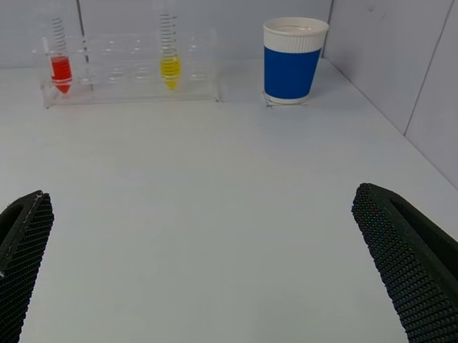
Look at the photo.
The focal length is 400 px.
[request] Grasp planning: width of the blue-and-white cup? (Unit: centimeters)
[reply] roughly 6.3 centimetres
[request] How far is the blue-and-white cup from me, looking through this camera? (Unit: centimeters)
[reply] Around 45.5 centimetres.
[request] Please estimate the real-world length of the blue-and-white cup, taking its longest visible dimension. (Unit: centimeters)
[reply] Approximately 11.1 centimetres.
